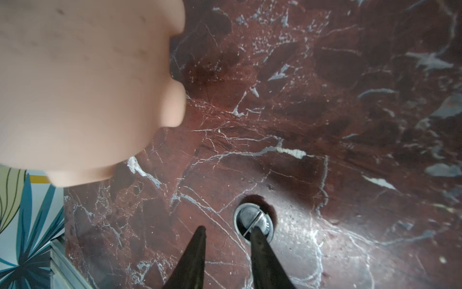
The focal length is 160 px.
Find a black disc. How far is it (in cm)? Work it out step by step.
Position in the image: (252, 217)
Opposite edges: (233, 223), (272, 222)
Size in pixels = √((272 - 233)² + (223 - 222)²) = 39 px
True size ≈ 3.5 cm
Distance from the camera = focal length · true size / size in pixels = 160 · 3.5 / 39 = 14.4 cm
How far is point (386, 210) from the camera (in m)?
0.101
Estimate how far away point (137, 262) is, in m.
0.229
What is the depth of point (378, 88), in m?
0.098
